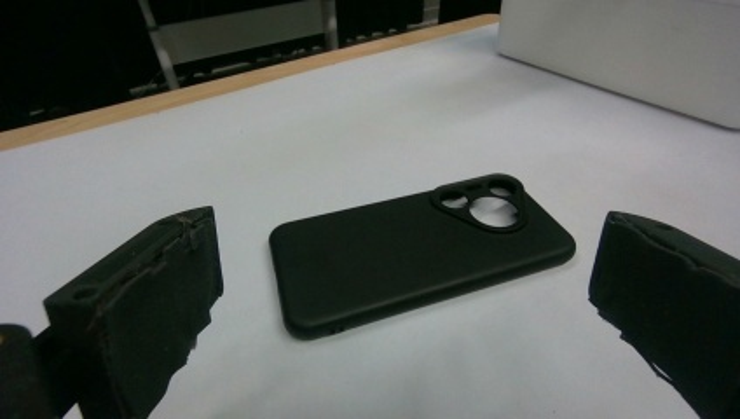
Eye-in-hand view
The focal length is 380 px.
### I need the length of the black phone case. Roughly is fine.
Maybe 6 inches.

